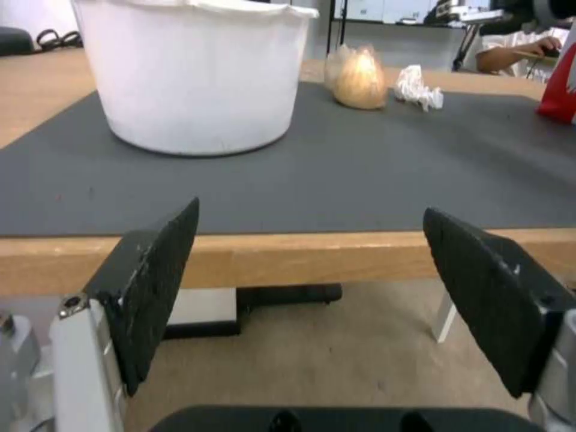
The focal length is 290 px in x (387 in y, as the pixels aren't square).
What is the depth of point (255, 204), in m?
0.211
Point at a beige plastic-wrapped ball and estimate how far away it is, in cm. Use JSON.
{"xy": [360, 84], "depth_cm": 40.9}
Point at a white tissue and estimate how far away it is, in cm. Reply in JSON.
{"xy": [411, 89], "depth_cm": 46.2}
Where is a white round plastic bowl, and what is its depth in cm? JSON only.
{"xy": [197, 77], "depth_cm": 22.2}
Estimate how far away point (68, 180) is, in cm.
21.3
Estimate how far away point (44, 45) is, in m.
0.567
